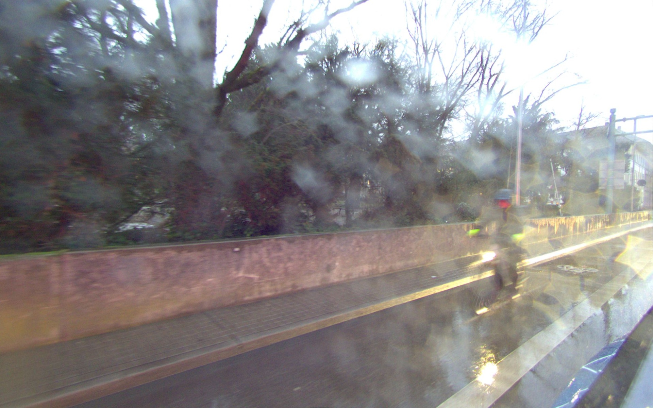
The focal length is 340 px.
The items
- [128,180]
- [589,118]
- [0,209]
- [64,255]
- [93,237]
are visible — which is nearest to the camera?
[64,255]

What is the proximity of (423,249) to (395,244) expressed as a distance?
101cm

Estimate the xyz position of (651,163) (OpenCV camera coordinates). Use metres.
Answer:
(75.46, -7.99, 77.27)

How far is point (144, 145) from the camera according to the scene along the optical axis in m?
5.89

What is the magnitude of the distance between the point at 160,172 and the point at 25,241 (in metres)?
1.93

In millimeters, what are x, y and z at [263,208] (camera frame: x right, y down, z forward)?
(-1151, 170, 6662)

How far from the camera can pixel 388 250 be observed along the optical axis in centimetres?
634

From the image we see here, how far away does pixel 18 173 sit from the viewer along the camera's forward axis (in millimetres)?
4554

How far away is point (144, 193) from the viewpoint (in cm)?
683

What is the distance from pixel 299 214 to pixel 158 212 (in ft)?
8.88

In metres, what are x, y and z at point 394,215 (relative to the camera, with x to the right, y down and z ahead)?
(1.87, 0.39, 8.80)

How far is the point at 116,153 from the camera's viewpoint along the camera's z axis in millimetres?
5200

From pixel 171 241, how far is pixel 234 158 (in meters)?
1.71

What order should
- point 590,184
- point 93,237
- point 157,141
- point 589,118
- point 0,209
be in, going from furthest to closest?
1. point 590,184
2. point 589,118
3. point 93,237
4. point 157,141
5. point 0,209

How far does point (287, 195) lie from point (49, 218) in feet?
11.9

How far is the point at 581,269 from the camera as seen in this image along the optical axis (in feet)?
25.3

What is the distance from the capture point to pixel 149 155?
5654 mm

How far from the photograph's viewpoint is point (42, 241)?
4.58 meters

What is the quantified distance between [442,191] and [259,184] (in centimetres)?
598

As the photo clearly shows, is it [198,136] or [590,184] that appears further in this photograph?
[590,184]

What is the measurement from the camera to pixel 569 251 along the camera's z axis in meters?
10.4

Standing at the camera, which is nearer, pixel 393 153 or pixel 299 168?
pixel 299 168

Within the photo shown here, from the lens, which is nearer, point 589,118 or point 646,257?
point 646,257
